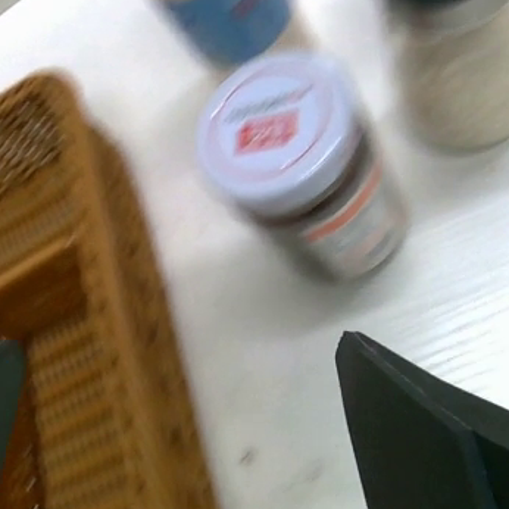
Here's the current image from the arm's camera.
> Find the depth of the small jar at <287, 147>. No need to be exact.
8 inches
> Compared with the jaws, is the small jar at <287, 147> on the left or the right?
right
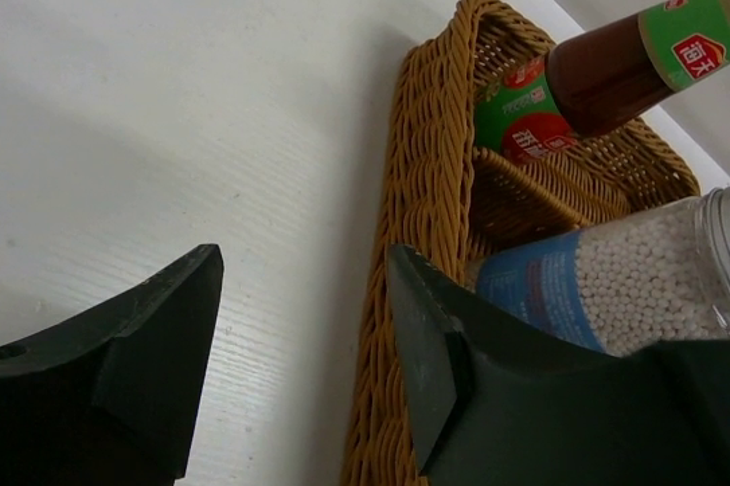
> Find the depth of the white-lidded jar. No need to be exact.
7 inches
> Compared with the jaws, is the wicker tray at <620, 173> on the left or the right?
right
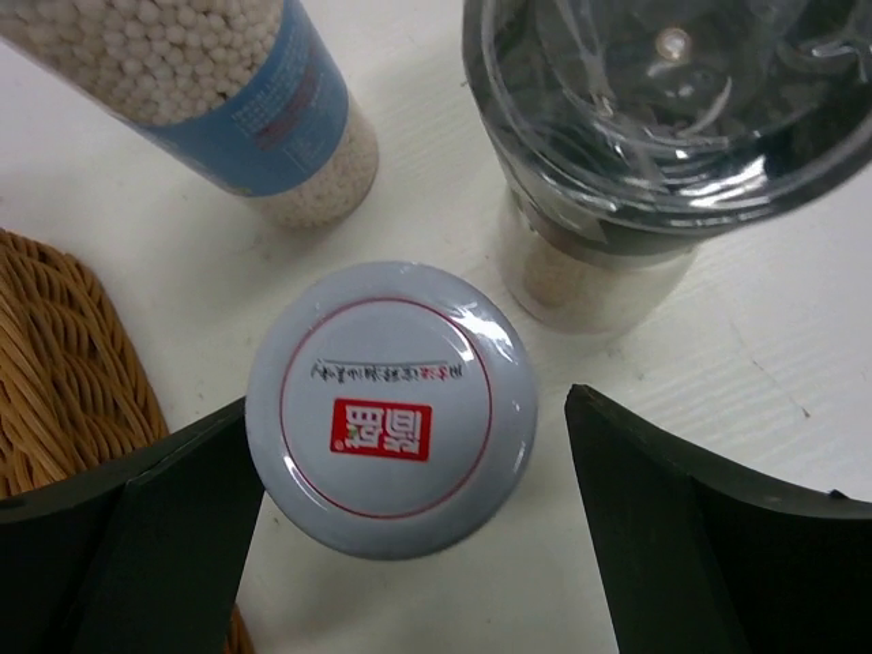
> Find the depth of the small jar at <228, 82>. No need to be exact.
5 inches
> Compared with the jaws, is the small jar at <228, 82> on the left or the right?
left
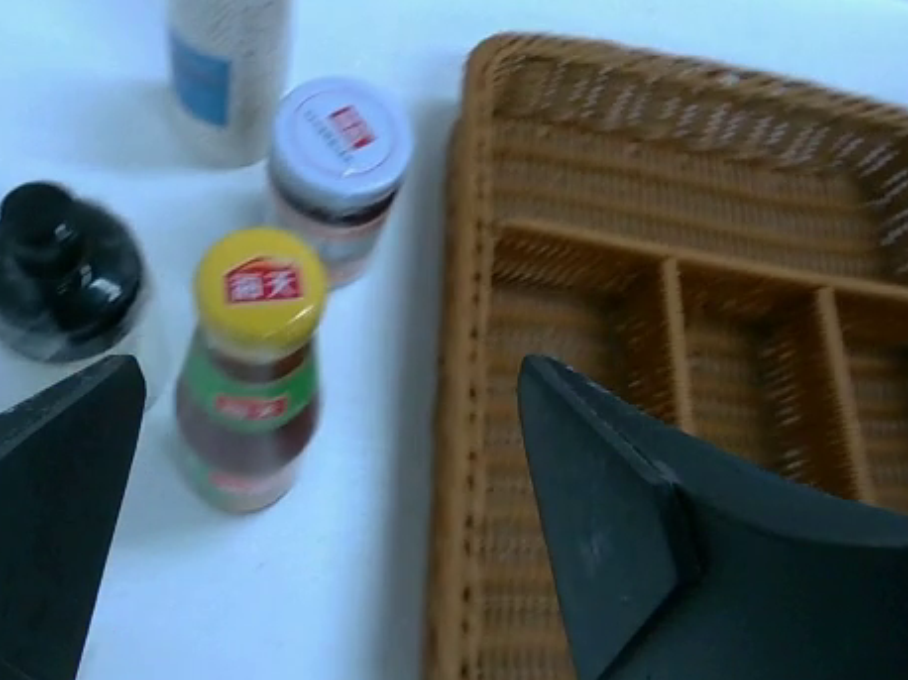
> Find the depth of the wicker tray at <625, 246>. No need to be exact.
15 inches
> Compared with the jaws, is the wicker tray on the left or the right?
right
